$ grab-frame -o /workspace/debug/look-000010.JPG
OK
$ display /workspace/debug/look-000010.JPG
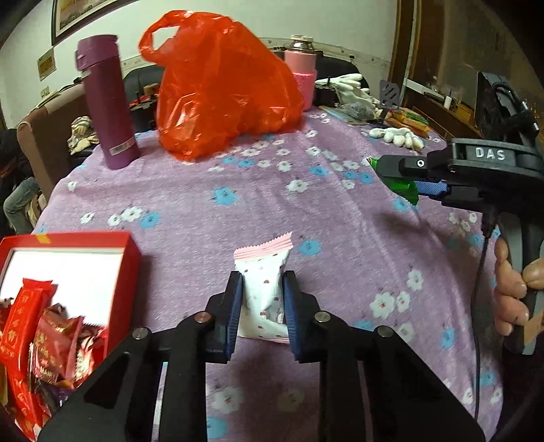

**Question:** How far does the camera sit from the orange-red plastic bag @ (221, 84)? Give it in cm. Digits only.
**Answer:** 23.5

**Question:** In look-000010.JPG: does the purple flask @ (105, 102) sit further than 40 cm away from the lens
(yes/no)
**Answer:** no

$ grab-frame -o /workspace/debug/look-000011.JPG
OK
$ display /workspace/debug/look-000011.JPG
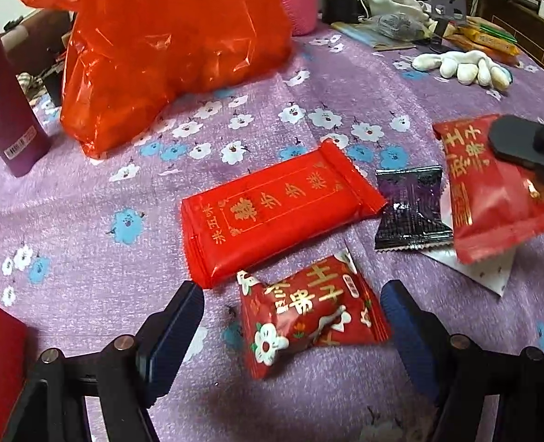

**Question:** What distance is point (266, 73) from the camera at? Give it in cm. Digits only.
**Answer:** 25.7

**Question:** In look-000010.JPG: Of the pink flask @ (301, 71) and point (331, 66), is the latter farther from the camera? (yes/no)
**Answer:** yes

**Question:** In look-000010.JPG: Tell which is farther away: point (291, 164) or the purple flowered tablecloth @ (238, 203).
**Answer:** point (291, 164)

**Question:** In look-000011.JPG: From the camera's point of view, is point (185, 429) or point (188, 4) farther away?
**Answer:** point (188, 4)

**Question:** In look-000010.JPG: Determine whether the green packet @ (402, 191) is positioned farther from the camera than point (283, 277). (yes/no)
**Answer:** yes

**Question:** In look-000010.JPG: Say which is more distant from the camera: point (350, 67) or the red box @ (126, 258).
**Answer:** point (350, 67)

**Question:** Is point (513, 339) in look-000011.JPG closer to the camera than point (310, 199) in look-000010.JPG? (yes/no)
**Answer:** yes

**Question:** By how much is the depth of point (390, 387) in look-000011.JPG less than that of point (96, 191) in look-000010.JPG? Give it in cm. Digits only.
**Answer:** 9.6

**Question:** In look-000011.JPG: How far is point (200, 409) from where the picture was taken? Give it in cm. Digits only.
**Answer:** 11.0

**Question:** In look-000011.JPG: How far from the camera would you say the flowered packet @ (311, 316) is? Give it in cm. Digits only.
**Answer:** 10.6

